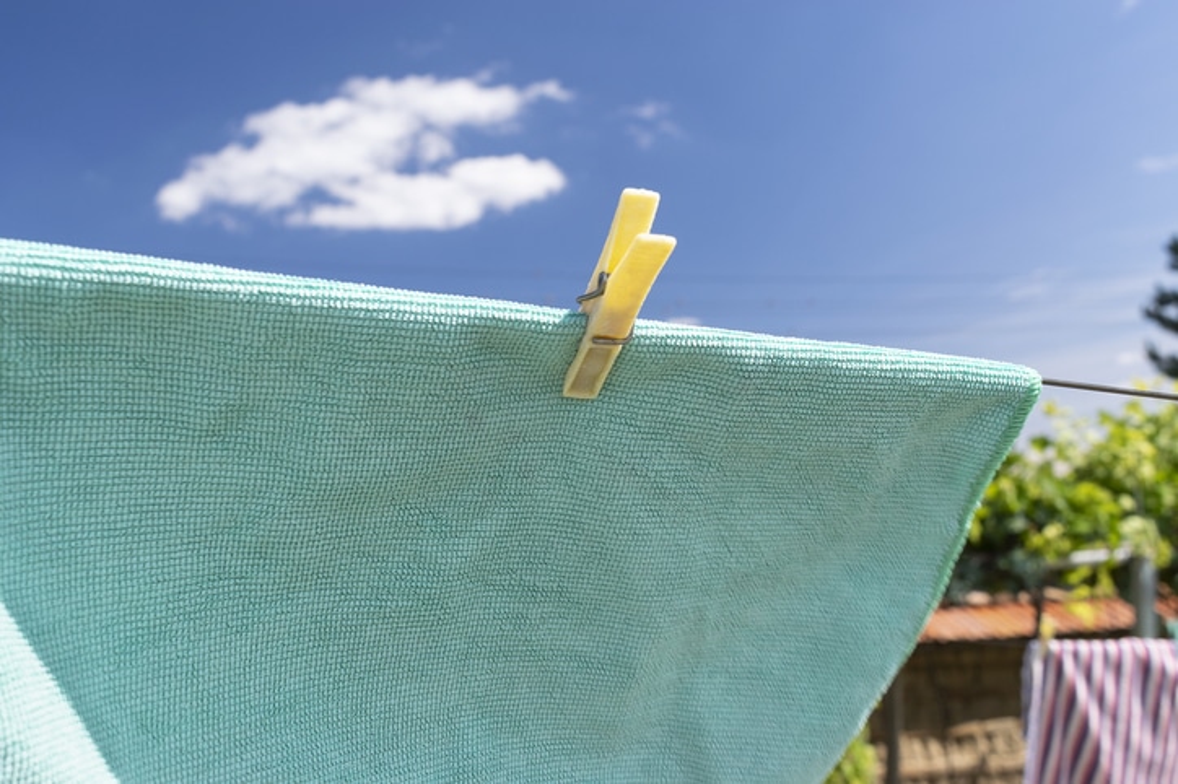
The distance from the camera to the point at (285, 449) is forty-seven centimetres.
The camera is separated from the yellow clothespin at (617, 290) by forty-eight centimetres.
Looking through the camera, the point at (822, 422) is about fifty-one centimetres away.
